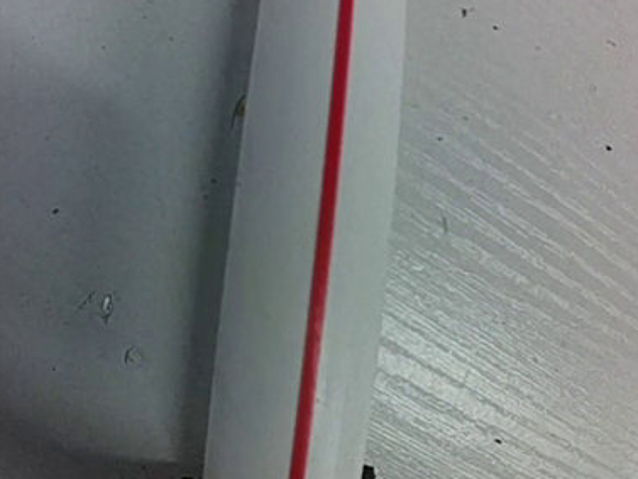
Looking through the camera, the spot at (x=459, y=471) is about 10.4 centimetres away.
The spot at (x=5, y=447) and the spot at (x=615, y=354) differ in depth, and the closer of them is the spot at (x=5, y=447).
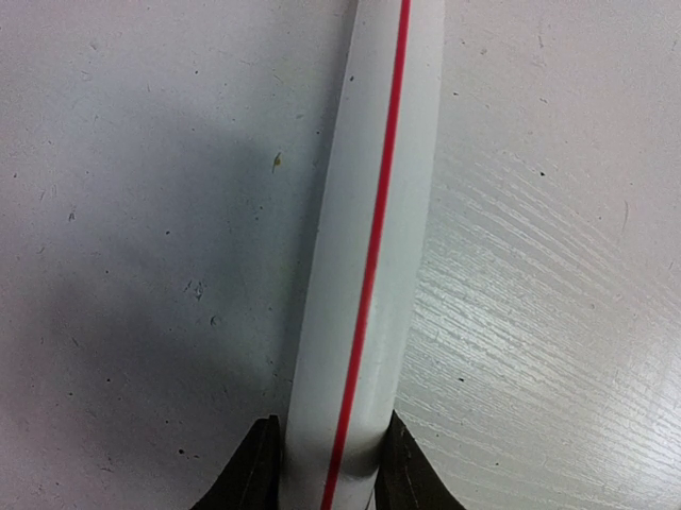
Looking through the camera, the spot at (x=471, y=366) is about 9.4 centimetres away.
